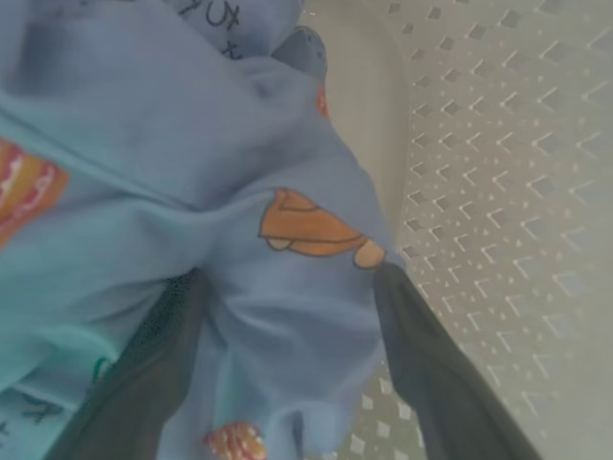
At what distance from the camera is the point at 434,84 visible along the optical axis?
153mm

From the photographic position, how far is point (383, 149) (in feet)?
0.570

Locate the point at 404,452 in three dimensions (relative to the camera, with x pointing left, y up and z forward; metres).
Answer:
(-0.035, -0.080, 0.161)

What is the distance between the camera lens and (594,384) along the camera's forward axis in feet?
0.739

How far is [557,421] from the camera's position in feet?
0.748

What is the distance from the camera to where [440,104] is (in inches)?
6.10

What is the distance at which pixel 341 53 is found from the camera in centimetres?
15.7

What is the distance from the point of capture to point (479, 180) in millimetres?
156

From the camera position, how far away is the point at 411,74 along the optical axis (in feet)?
0.519

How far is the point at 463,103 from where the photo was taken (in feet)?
0.484
